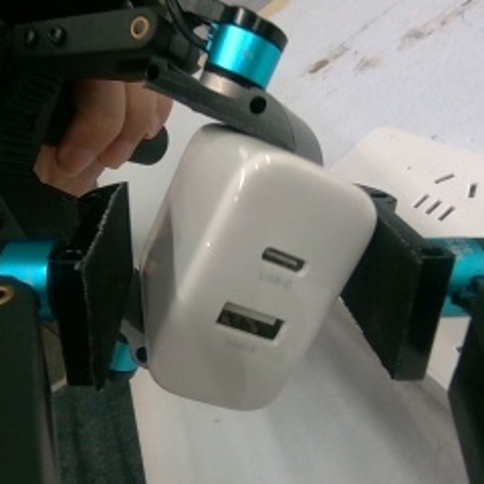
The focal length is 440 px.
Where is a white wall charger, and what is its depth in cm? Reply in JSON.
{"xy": [259, 238], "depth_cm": 9.9}
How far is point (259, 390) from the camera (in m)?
0.113
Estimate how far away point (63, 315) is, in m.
0.081
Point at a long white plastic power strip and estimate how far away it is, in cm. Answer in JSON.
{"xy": [466, 196], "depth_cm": 17.7}
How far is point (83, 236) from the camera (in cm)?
8.7
